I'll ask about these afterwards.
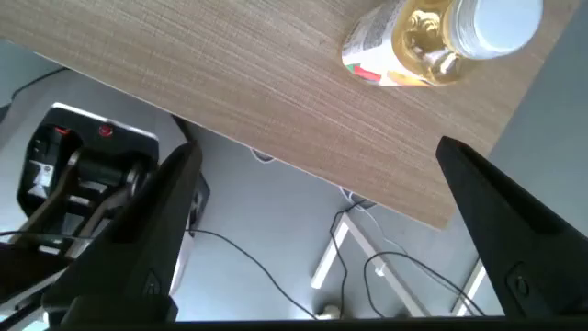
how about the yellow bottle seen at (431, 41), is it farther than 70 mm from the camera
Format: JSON {"estimate": true}
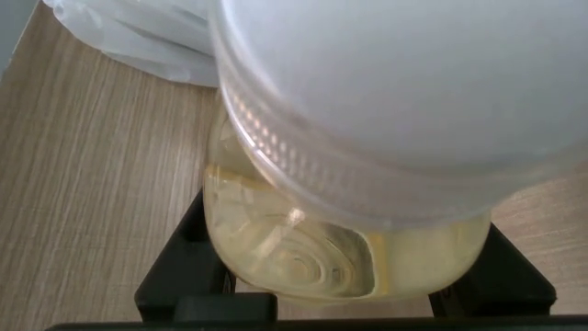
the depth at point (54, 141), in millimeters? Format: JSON {"estimate_mm": 214}
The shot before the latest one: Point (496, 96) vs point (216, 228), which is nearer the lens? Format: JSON {"estimate": "point (496, 96)"}
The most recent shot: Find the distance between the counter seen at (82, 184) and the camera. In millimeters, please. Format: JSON {"estimate_mm": 212}
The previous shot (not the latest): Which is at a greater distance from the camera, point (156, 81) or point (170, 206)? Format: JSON {"estimate": "point (156, 81)"}
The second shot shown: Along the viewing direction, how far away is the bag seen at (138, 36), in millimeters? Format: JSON {"estimate_mm": 243}
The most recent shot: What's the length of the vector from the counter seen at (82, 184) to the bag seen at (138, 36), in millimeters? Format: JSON {"estimate_mm": 124}
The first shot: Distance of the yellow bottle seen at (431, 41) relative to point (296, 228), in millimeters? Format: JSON {"estimate_mm": 1071}
